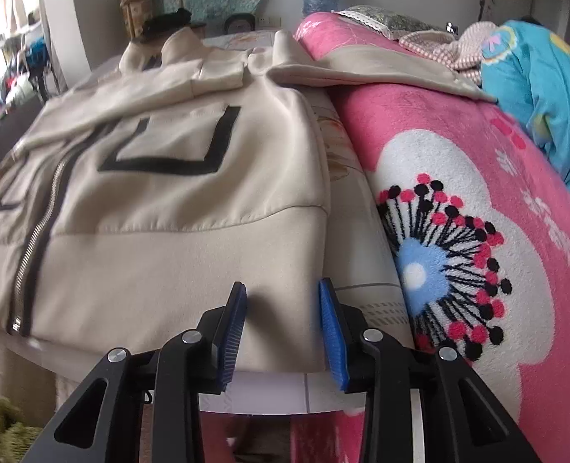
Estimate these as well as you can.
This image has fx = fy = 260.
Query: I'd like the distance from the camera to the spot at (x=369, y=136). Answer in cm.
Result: about 21.4 centimetres
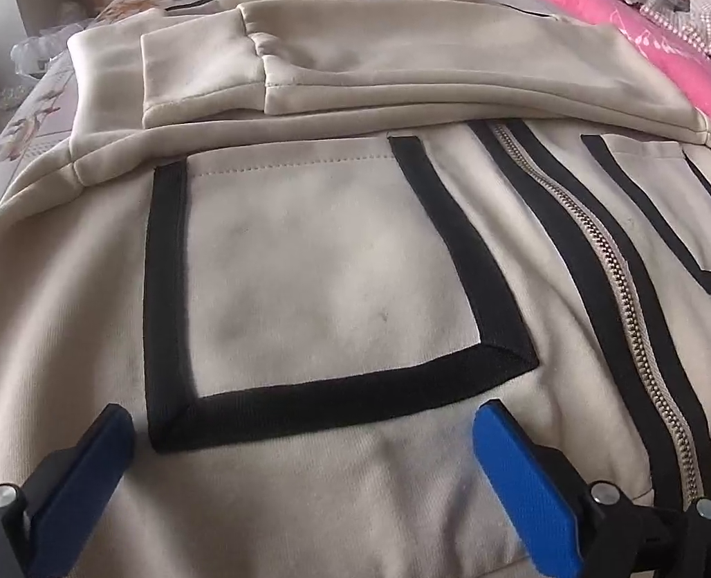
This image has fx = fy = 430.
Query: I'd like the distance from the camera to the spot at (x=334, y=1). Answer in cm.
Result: about 25.9 centimetres
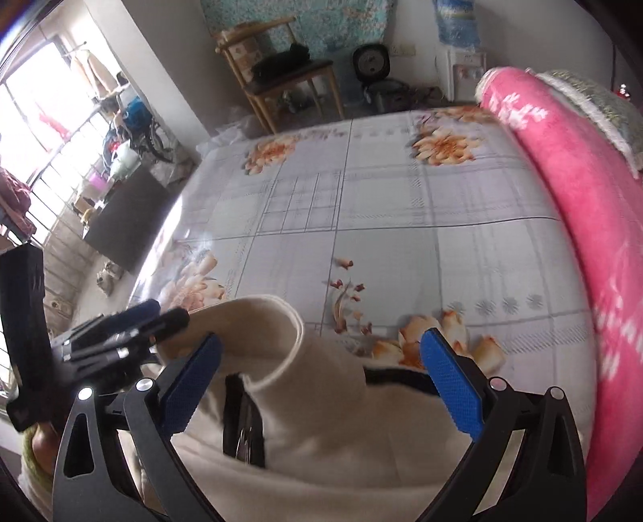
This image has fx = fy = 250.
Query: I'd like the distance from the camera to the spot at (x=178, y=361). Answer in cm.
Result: about 7.9 centimetres
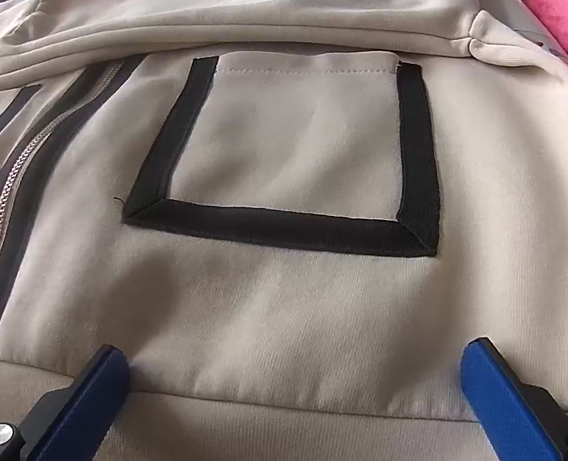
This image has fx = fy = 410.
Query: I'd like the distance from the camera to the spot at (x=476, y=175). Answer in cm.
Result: about 14.7 centimetres
